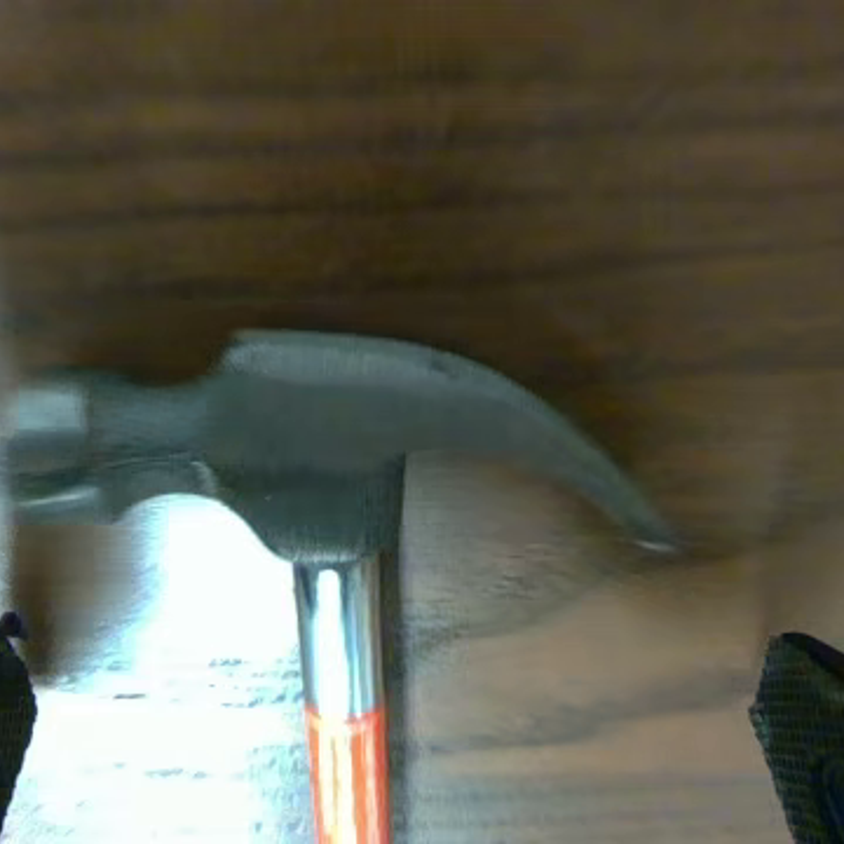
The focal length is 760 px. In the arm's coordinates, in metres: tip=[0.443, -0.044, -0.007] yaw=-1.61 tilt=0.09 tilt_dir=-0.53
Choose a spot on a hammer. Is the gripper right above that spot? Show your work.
Hammer: at (282, 437)
Spot straight below the gripper: (385, 697)
Error right in the image: about -0.010 m
Error up in the image: about 0.039 m
Image right, in the arm's axes = (cos(yaw), sin(yaw)) = (cos(-1.61), sin(-1.61)) = (-0.039, -0.999)
Image up, in the arm's axes = (-sin(yaw), cos(yaw)) = (0.999, -0.039)
Move = error right * image right + error up * image up = -0.010 * (-0.039, -0.999) + 0.039 * (0.999, -0.039) = (0.039, 0.008) m
Target = tip + move = (0.443, -0.044) + (0.039, 0.008) = (0.482, -0.036) m
Distance to move = sqrt(0.039^2 + 0.008^2) = 0.040 m
Lined up (within 0.02 m)? 0.040 >= 0.02, so no
